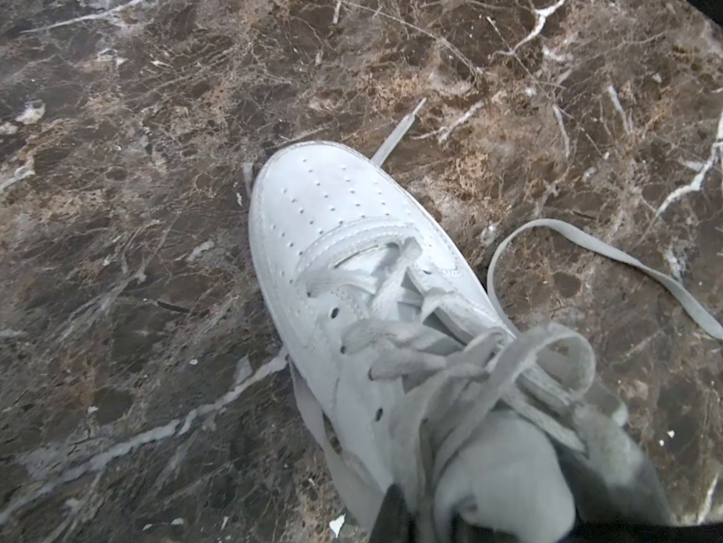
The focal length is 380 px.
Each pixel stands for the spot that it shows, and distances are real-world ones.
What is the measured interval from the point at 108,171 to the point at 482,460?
255 mm

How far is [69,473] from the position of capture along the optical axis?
193mm

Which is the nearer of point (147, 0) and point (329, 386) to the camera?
point (329, 386)

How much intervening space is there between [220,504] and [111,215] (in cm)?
15.5

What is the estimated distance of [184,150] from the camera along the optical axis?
9.92 inches

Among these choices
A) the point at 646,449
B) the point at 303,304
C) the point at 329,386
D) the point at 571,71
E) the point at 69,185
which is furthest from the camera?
the point at 571,71

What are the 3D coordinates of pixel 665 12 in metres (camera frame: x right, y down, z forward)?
(0.265, -0.212, 0.299)

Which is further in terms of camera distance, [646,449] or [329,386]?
[646,449]

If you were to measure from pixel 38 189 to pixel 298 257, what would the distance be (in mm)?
172

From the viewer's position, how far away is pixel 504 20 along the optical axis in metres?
0.29

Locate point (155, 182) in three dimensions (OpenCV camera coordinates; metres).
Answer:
(-0.115, -0.048, 0.245)

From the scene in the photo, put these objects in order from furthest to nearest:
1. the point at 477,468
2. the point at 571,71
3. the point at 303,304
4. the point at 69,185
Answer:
1. the point at 571,71
2. the point at 69,185
3. the point at 303,304
4. the point at 477,468

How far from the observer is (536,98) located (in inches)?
10.50

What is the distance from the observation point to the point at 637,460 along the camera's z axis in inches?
3.28

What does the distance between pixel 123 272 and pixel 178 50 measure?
14.7 centimetres

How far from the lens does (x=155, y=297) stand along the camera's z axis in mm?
221

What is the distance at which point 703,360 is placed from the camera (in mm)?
198

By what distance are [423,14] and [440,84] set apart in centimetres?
6.4

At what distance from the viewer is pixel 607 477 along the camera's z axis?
83 mm

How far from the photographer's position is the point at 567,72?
0.903 ft

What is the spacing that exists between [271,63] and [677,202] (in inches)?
11.51

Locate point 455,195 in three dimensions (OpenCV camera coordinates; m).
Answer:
(0.061, -0.045, 0.239)
